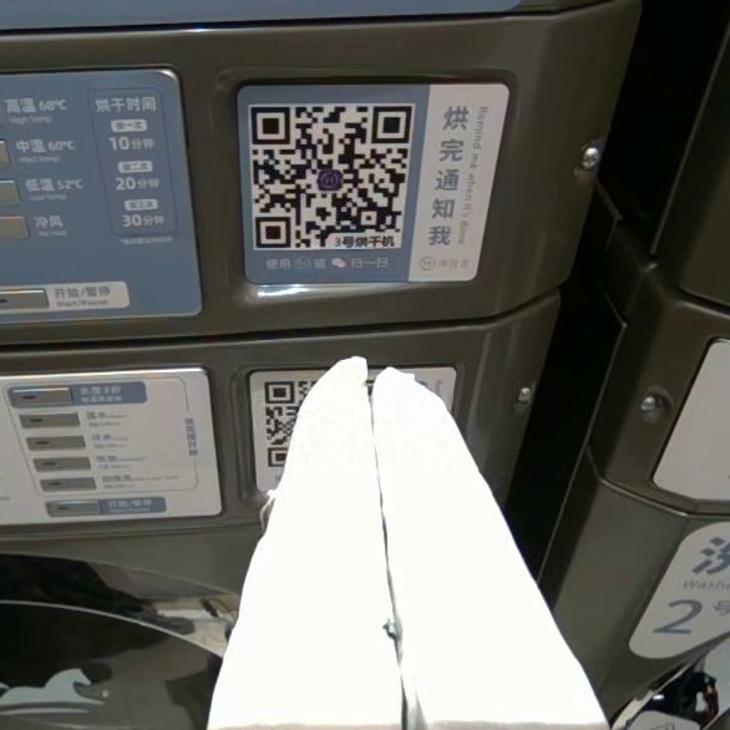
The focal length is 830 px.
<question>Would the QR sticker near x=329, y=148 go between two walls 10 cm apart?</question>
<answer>yes</answer>
